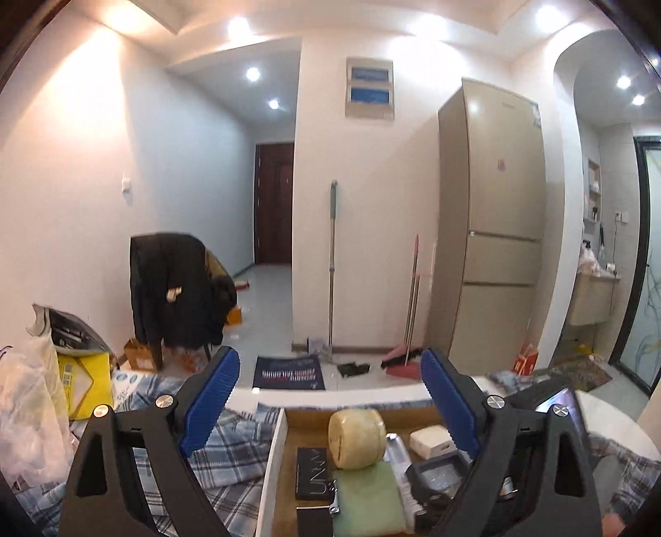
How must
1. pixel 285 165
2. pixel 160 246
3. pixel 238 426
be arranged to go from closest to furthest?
pixel 238 426, pixel 160 246, pixel 285 165

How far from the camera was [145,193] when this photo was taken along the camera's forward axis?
158.0 cm

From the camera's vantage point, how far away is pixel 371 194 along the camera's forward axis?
4.967 feet

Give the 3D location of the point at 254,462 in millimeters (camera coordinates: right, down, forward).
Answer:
(-90, 218, 235)

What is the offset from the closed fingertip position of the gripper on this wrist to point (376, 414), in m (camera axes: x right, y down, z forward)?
(0.051, 0.114, 0.118)

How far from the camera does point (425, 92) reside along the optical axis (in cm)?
129.4

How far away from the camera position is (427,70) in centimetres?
123.8

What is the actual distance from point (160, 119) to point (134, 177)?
0.62 m

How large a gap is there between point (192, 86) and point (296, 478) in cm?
308.8

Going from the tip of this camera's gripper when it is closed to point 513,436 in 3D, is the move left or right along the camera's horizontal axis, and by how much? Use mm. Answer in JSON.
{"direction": "right", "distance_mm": 60}

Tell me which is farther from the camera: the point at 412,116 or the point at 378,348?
the point at 378,348

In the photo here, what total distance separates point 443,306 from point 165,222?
2329 millimetres

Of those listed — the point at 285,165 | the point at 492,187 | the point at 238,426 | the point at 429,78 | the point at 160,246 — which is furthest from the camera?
the point at 285,165

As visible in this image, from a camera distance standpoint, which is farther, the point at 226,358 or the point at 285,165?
the point at 285,165

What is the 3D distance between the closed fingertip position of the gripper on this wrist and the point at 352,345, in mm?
1716

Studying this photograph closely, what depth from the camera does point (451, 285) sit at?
4.211ft

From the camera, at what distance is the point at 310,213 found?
61.92 inches

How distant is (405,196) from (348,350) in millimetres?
1131

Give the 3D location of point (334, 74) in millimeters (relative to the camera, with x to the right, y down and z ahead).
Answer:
(31, -1388, 1309)

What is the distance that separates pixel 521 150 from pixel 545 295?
0.94 m

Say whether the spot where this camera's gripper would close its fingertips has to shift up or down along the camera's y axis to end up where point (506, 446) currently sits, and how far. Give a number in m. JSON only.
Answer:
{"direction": "down", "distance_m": 0.017}

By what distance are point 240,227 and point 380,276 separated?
110.32 inches

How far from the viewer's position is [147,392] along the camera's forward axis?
11.39 inches

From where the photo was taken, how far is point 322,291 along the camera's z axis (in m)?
1.69

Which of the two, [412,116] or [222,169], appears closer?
[412,116]

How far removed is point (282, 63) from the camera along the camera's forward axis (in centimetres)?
171.9

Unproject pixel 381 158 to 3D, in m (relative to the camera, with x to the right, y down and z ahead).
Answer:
(0.322, -0.756, 1.452)
